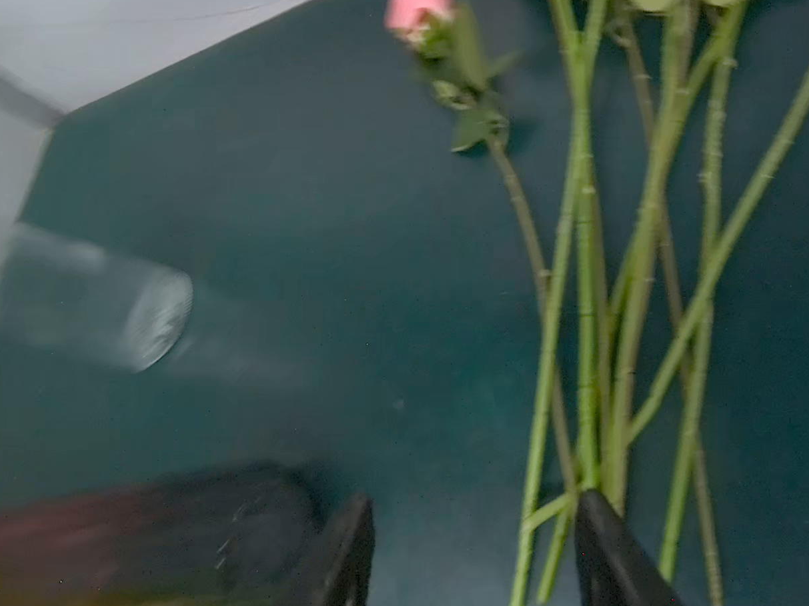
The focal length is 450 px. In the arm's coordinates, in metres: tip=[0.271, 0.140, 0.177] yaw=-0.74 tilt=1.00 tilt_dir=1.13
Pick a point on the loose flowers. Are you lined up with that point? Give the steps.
Loose flowers: at (579, 289)
Where the gripper would land, going straight down: (598, 508)
Gap right in the image ~ 0.005 m, ignoring height (the point only appears left of the landing spot because of the viewpoint)
Gap up in the image ~ 0.106 m
Image right, in the arm's axes = (cos(yaw), sin(yaw)) = (cos(-0.74), sin(-0.74)) = (0.738, -0.674)
Image up, in the arm's axes = (-sin(yaw), cos(yaw)) = (0.674, 0.738)
Move = gap right * image right + gap up * image up = 0.005 * (0.738, -0.674) + 0.106 * (0.674, 0.738) = (0.075, 0.075) m
New position = tip + move = (0.271, 0.140) + (0.075, 0.075) = (0.346, 0.215) m
Length of the move = sqrt(0.075**2 + 0.075**2) = 0.106 m
Lined up (within 0.02 m)? 0.106 >= 0.02, so no
